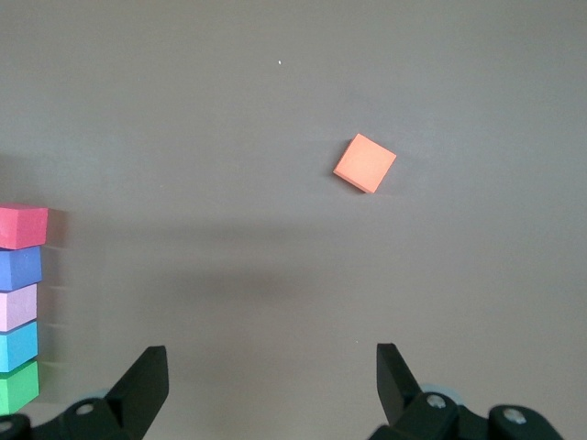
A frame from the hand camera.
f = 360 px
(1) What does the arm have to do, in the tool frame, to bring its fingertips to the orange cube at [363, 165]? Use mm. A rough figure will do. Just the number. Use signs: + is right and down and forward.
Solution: (+107, -98, +334)
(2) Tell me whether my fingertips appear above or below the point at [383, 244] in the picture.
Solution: below
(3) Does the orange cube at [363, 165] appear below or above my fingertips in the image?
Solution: above
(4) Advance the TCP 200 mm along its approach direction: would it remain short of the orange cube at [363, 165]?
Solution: yes
